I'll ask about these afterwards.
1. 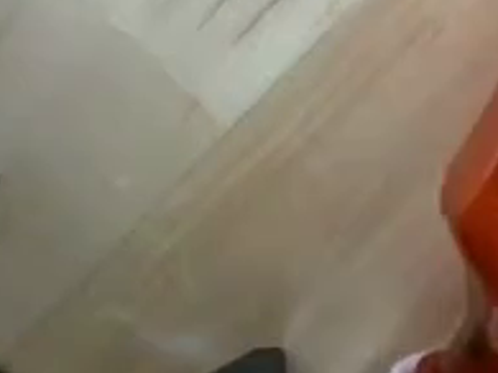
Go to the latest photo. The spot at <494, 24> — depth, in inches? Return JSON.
{"estimate_in": 3.7}
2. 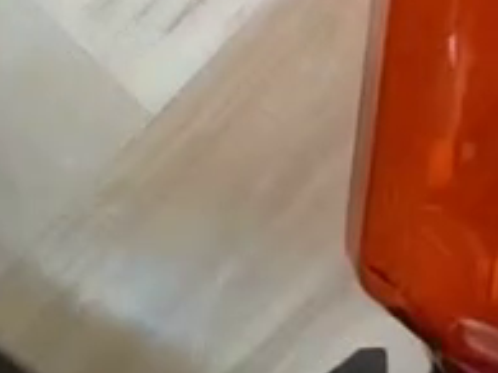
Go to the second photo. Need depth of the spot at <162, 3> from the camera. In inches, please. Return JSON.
{"estimate_in": 4.6}
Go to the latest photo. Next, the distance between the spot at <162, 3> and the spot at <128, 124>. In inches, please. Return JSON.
{"estimate_in": 0.7}
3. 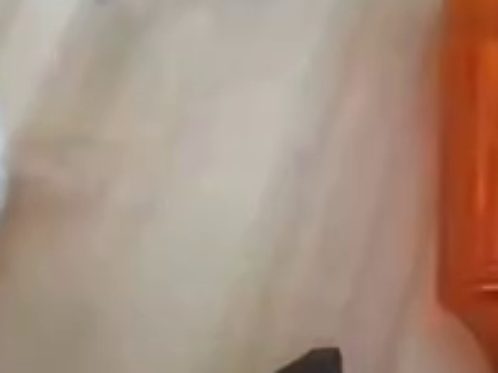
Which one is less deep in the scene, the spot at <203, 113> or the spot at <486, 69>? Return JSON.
{"estimate": "spot at <486, 69>"}
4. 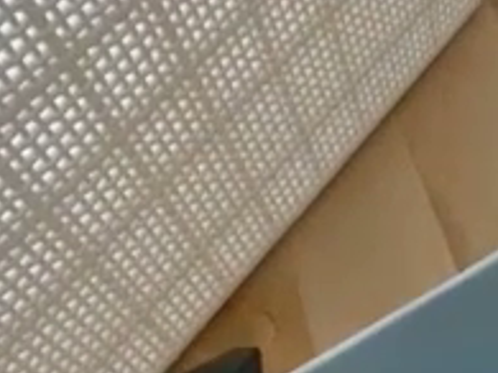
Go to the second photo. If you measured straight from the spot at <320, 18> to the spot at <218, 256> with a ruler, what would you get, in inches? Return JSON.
{"estimate_in": 1.5}
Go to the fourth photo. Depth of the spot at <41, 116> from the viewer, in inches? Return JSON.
{"estimate_in": 6.8}
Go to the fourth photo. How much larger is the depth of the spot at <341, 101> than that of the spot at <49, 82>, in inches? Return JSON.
{"estimate_in": 2.7}
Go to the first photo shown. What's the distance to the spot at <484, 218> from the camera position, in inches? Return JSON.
{"estimate_in": 3.6}
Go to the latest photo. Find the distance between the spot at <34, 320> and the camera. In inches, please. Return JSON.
{"estimate_in": 7.5}
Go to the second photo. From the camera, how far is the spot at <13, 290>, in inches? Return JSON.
{"estimate_in": 5.3}
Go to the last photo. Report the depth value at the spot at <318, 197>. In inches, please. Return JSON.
{"estimate_in": 10.0}
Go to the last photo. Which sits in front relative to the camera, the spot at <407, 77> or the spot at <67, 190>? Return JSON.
{"estimate": "spot at <67, 190>"}
